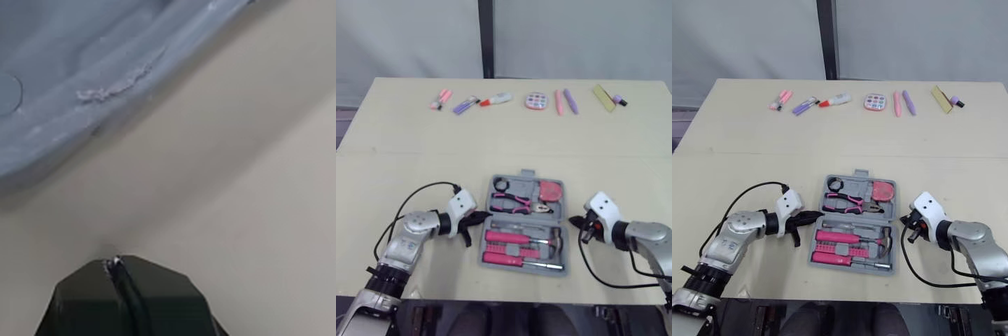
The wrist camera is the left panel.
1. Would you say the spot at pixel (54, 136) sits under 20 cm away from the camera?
yes
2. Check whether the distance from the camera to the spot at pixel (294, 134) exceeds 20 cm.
no
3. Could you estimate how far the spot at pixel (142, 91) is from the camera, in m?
0.090
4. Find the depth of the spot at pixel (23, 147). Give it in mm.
84
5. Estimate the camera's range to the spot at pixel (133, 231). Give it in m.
0.103
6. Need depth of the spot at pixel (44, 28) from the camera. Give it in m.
0.107
